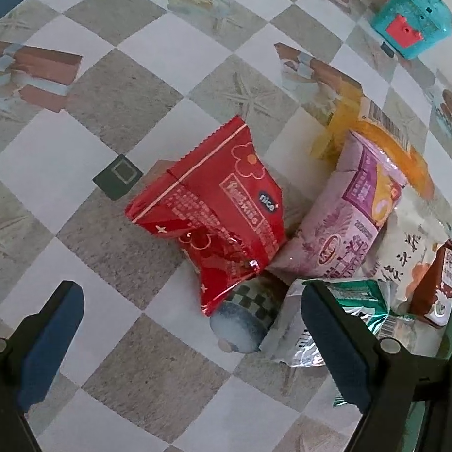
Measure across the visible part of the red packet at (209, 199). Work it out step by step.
Real size ≈ 6.7 cm
Endpoints: (178, 160), (265, 268)
Size in pixels = sqrt((265 - 178)^2 + (268 - 160)^2) = 139 px
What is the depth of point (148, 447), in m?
0.136
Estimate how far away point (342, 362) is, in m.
0.072
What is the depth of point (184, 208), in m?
0.127
